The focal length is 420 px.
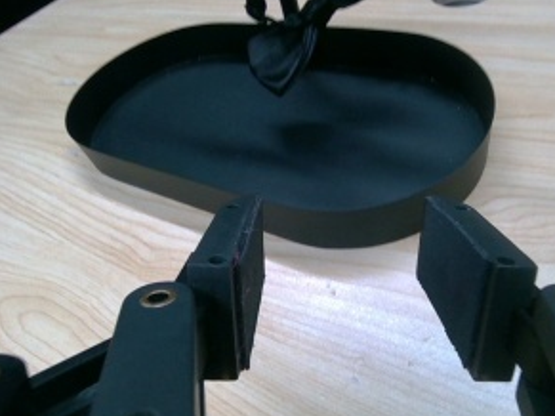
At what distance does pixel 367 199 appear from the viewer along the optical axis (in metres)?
0.217

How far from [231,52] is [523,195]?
257mm

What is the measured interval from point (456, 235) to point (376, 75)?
22.9 cm

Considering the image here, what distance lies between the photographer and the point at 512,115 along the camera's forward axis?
233mm

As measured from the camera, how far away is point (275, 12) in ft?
1.320

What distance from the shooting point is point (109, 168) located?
0.278 metres

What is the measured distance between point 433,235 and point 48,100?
1.335ft

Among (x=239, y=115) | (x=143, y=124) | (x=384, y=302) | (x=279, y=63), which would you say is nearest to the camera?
(x=384, y=302)

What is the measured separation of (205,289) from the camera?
74mm

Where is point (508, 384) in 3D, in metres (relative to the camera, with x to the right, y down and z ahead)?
(0.085, 0.065, 0.146)

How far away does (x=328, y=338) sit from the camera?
0.176 metres

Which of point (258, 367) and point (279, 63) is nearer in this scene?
point (258, 367)

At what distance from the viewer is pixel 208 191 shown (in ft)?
0.725

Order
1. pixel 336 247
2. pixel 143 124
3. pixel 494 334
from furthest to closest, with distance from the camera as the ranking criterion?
pixel 143 124 > pixel 336 247 > pixel 494 334

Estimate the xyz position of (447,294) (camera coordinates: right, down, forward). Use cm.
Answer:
(3.7, 1.9, 8.6)

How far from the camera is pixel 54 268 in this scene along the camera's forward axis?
249mm

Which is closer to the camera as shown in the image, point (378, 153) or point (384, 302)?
point (384, 302)

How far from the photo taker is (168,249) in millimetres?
235

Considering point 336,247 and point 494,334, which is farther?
point 336,247

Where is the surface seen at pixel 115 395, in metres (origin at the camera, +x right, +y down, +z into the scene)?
(-0.020, 0.023, 0.051)

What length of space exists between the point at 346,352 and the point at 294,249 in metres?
0.060

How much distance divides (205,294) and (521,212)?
0.572ft

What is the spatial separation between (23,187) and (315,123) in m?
0.216
